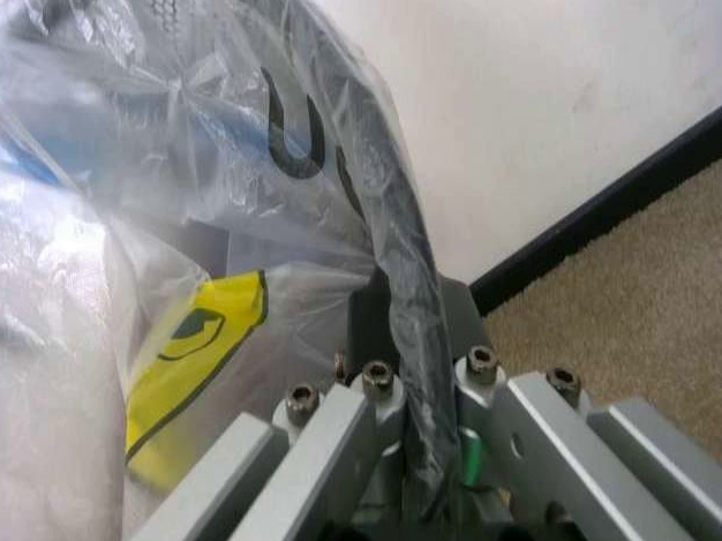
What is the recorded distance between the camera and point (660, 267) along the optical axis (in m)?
0.42

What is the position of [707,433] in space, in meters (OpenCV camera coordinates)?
(0.313, 0.110, 0.337)

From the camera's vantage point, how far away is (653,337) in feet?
1.31

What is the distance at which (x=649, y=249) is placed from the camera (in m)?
0.44

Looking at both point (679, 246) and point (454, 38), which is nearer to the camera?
point (454, 38)

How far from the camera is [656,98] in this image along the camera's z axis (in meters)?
0.40

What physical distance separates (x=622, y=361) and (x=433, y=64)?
1.024 ft

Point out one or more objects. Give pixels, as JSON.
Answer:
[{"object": "yellow smiley", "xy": [189, 350]}]

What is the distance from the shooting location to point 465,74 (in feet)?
1.19

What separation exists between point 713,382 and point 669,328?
0.177 ft

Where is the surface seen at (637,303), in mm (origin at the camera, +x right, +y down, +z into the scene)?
(313, 28, 423)

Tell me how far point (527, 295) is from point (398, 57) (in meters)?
0.30

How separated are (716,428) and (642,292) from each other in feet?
0.41

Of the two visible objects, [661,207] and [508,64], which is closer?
[508,64]

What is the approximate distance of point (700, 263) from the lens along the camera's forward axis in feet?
1.32

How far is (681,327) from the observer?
0.39 meters

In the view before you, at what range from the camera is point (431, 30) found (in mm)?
340
